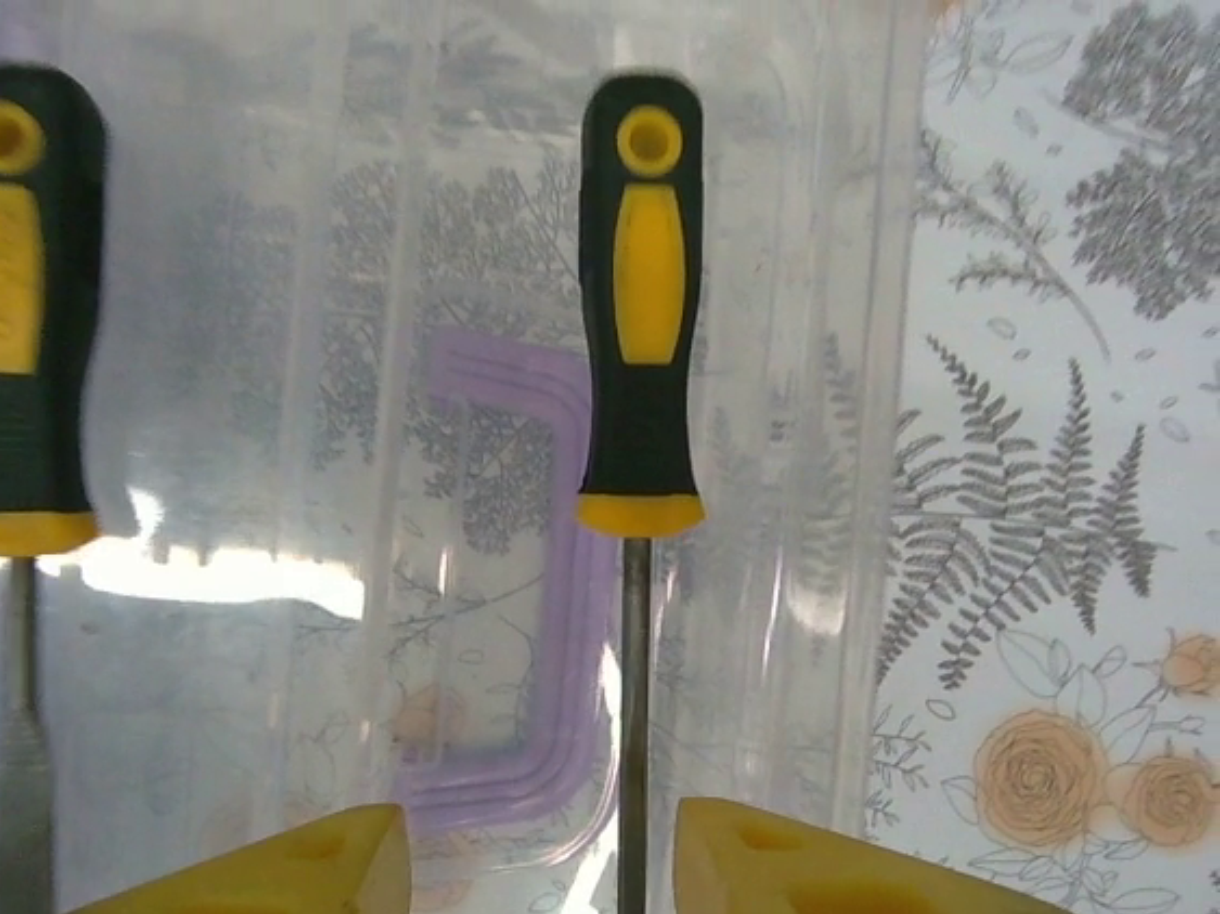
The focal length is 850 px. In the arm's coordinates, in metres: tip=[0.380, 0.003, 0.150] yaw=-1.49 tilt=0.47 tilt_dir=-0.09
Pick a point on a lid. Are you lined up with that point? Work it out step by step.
Lid: at (462, 260)
Spot straight below the gripper: (496, 666)
Error right in the image ≈ -0.006 m
Error up in the image ≈ 0.109 m
Image right, in the arm's axes = (cos(yaw), sin(yaw)) = (cos(-1.49), sin(-1.49)) = (0.081, -0.997)
Image up, in the arm's axes = (-sin(yaw), cos(yaw)) = (0.997, 0.081)
Move = error right · image right + error up · image up = -0.006 · (0.081, -0.997) + 0.109 · (0.997, 0.081) = (0.108, 0.015) m
Goal = tip + move = (0.380, 0.003) + (0.108, 0.015) = (0.488, 0.018) m
Distance to move = √(0.108² + 0.015²) = 0.109 m
Lined up (within 0.02 m)? 0.109 ≥ 0.02, so no
